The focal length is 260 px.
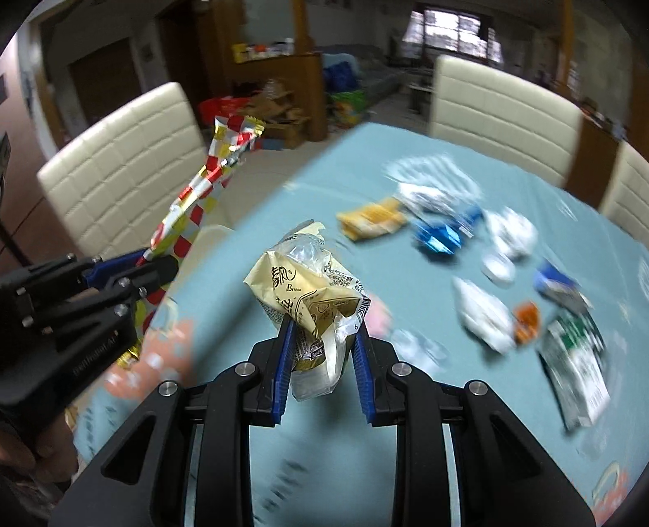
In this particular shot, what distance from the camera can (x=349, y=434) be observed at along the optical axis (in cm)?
16.4

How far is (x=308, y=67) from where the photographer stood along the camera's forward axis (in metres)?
1.644

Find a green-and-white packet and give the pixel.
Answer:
[579, 369]

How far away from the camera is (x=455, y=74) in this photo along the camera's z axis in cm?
41.7

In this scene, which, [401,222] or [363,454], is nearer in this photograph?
[363,454]

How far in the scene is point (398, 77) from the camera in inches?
128.61

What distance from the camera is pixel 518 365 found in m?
0.177

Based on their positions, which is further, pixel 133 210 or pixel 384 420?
pixel 133 210

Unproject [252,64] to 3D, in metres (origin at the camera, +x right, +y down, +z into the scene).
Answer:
(-0.670, -1.863, 1.770)

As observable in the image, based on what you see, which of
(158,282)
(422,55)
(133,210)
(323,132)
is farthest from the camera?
(422,55)

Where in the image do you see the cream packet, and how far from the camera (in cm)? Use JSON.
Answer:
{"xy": [310, 294], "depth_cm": 10.8}

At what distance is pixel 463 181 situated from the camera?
365 millimetres

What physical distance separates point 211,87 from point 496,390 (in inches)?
120.40

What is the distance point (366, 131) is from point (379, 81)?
320.0cm

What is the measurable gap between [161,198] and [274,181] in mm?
1363

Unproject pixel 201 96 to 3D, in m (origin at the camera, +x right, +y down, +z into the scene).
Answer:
(-1.673, -2.282, 2.639)

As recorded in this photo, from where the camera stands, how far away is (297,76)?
173.6 cm

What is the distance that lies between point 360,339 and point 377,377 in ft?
0.080

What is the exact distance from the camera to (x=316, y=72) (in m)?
1.697
